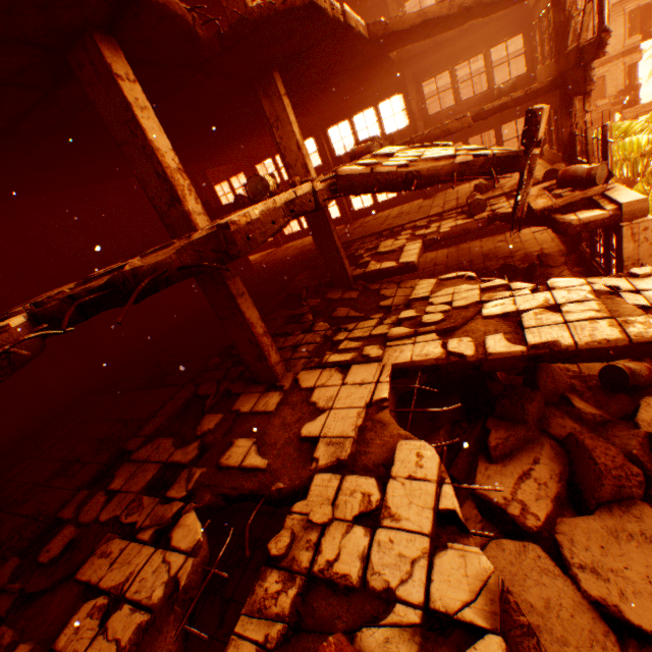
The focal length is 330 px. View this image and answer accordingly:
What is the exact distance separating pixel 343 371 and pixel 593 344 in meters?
3.67

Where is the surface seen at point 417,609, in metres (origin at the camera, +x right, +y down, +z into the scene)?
(0.73, 2.26, 2.59)

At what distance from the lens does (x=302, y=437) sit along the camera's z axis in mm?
4824

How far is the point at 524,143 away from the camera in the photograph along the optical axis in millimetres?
4535

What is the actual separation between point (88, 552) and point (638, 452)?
817cm

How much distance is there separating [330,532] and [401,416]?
14.5 ft

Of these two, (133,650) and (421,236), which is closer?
(133,650)

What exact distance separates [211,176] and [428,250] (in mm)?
14398

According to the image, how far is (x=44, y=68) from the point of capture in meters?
4.60

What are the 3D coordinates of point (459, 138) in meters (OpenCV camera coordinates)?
(6.45, -9.04, 15.69)

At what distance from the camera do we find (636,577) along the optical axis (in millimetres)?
4027

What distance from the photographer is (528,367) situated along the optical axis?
6539 millimetres

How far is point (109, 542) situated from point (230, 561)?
3188mm

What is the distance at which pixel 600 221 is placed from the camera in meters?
7.63

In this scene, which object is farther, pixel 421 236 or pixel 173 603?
pixel 421 236

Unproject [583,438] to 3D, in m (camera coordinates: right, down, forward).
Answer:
(3.91, 1.71, 4.96)

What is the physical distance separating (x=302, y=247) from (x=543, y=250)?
37.9ft

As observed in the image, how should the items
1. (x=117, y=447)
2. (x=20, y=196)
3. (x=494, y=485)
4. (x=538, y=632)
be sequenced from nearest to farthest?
1. (x=538, y=632)
2. (x=494, y=485)
3. (x=117, y=447)
4. (x=20, y=196)

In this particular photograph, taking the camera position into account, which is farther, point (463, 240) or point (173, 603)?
point (463, 240)

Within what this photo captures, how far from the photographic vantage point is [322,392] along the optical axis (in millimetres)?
5547

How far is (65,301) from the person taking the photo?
10.7 ft

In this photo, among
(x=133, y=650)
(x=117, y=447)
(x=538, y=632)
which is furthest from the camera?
(x=117, y=447)

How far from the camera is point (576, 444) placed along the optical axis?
16.4 feet
